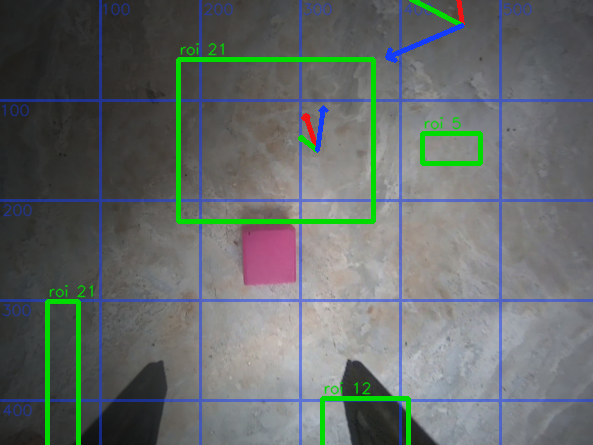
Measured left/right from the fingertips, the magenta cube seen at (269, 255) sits eight millimetres to the right.
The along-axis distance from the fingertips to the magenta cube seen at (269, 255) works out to sixty-eight millimetres.
